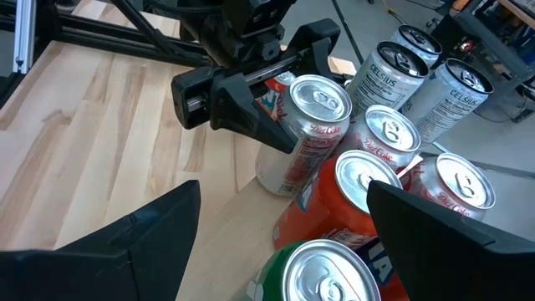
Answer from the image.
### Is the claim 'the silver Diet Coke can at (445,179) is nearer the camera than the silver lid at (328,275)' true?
no

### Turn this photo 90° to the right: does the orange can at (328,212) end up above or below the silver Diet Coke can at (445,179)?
above

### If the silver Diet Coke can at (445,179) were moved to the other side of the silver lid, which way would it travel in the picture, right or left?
left

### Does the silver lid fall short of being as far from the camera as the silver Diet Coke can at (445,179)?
yes

